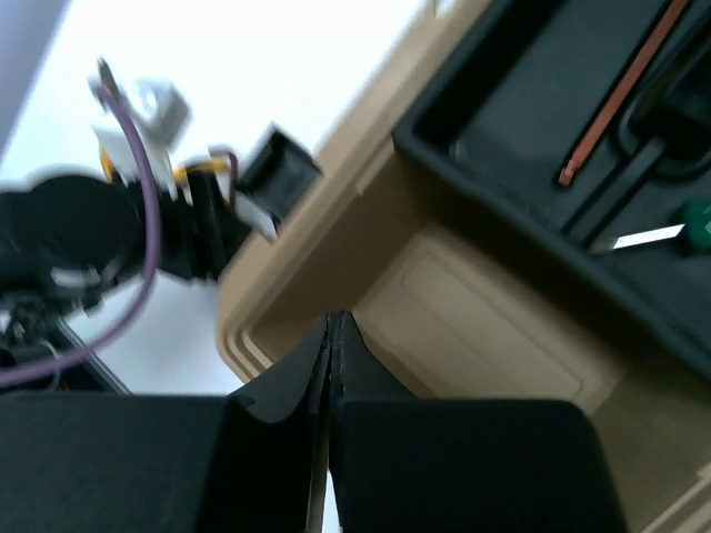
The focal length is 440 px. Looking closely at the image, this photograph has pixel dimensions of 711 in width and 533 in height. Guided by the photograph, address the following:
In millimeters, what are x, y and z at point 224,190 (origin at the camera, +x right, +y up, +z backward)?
(-139, 88, -462)

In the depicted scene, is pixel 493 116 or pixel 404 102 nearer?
pixel 404 102

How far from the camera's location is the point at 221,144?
46.7 cm

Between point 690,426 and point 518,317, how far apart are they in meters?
0.154

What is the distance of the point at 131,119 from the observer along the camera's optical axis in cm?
28.2

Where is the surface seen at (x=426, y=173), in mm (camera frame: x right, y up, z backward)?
(45, 64, -280)

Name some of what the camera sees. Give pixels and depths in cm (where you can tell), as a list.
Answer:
- hex key (622, 93): 22.0 cm
- green-handled screwdriver (699, 217)

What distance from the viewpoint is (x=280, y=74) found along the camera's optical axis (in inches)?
17.43

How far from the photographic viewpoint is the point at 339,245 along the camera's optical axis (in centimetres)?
27.1

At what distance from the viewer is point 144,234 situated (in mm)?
267

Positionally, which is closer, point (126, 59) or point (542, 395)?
point (542, 395)

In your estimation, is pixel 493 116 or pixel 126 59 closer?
pixel 493 116

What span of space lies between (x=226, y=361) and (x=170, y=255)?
0.459 ft

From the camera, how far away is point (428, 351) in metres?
0.376

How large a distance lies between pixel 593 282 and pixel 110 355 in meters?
0.527

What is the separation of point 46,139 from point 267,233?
0.497m

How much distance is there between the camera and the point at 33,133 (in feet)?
1.911

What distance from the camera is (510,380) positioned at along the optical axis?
1.155ft
